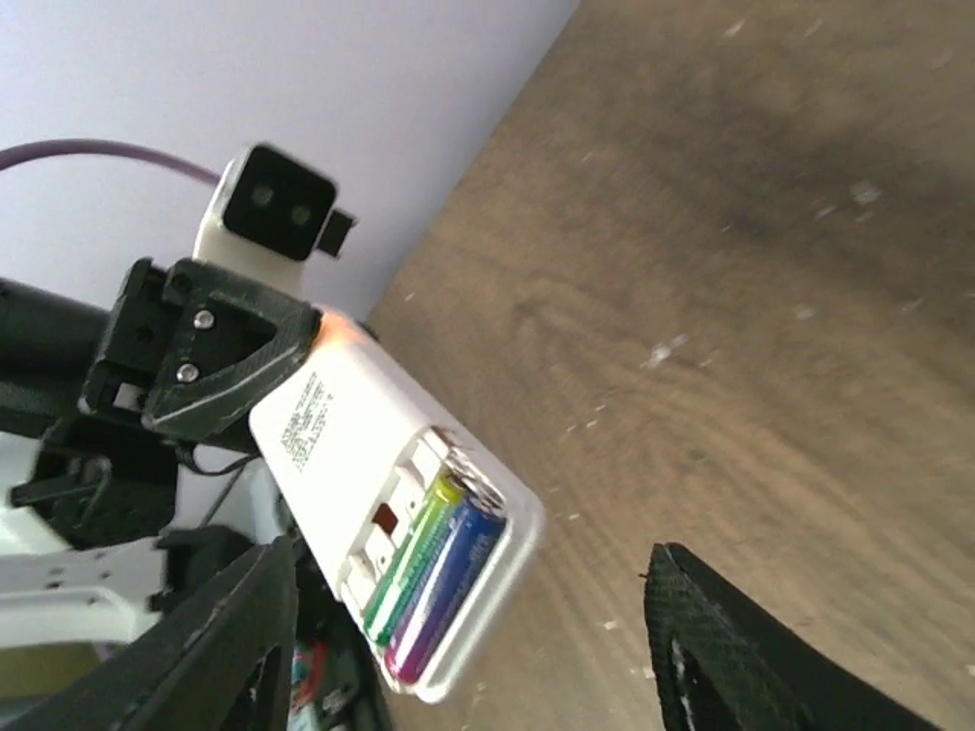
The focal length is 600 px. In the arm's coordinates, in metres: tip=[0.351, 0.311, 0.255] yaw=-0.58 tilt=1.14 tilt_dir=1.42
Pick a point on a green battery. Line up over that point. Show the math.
Green battery: at (428, 533)
Going straight down, the gripper lands at: (880, 663)
Gap right in the image ≈ -0.031 m
Gap up in the image ≈ 0.016 m
Image right, in the arm's axes = (cos(yaw), sin(yaw)) = (cos(-0.58), sin(-0.58)) = (0.836, -0.548)
Image up, in the arm's axes = (-sin(yaw), cos(yaw)) = (0.548, 0.836)
Move = gap right × image right + gap up × image up = -0.031 × (0.836, -0.548) + 0.016 × (0.548, 0.836) = (-0.017, 0.030) m
Goal = tip + move = (0.351, 0.311) + (-0.017, 0.030) = (0.334, 0.341) m
Distance to move = √((-0.017)² + 0.030²) = 0.034 m
Already lined up (within 0.02 m)? 0.034 ≥ 0.02, so no
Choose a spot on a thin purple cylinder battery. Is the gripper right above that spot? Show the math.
Thin purple cylinder battery: at (451, 574)
Going straight down, the gripper lands at: (880, 663)
Gap right in the image ≈ -0.025 m
Gap up in the image ≈ 0.007 m
Image right, in the arm's axes = (cos(yaw), sin(yaw)) = (cos(-0.58), sin(-0.58)) = (0.836, -0.548)
Image up, in the arm's axes = (-sin(yaw), cos(yaw)) = (0.548, 0.836)
Move = gap right × image right + gap up × image up = -0.025 × (0.836, -0.548) + 0.007 × (0.548, 0.836) = (-0.017, 0.020) m
Goal = tip + move = (0.351, 0.311) + (-0.017, 0.020) = (0.334, 0.331) m
Distance to move = √((-0.017)² + 0.020²) = 0.026 m
Lined up (within 0.02 m)? 0.026 ≥ 0.02, so no
